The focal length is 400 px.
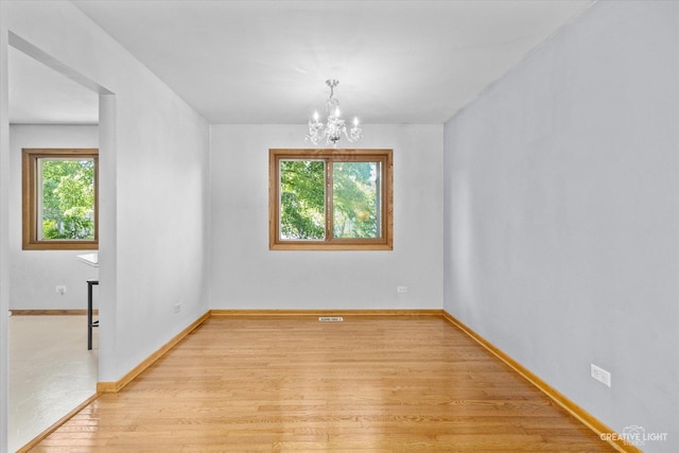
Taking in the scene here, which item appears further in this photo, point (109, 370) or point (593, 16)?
point (109, 370)

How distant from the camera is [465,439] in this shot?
235 centimetres

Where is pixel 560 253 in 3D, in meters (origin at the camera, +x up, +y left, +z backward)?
(-0.18, -1.54, -2.82)

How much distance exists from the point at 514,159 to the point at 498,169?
34 centimetres

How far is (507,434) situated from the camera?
94.8 inches

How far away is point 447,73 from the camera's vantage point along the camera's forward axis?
3705 mm

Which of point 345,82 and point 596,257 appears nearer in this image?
point 596,257

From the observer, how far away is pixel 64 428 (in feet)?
8.18

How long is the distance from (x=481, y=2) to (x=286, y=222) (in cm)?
387

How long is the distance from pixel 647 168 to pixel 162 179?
3808 mm

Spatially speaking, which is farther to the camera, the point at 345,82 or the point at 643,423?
the point at 345,82

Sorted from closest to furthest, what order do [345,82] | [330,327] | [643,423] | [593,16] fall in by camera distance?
1. [643,423]
2. [593,16]
3. [345,82]
4. [330,327]

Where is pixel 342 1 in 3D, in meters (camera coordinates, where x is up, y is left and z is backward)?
(1.38, -0.02, -2.49)

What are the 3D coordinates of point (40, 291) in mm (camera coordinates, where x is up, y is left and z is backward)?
(-905, 4174, -5645)

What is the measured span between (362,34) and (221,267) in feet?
12.3

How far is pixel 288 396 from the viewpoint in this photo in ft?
9.64

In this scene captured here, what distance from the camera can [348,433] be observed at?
2424 millimetres

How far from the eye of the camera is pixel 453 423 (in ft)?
8.31

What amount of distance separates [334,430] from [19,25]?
111 inches

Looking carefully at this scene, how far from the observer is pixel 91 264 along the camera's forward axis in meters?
3.99

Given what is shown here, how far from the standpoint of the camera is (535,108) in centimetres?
316

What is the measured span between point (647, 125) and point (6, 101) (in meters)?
3.21

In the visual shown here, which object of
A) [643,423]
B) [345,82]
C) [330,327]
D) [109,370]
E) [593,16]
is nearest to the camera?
[643,423]
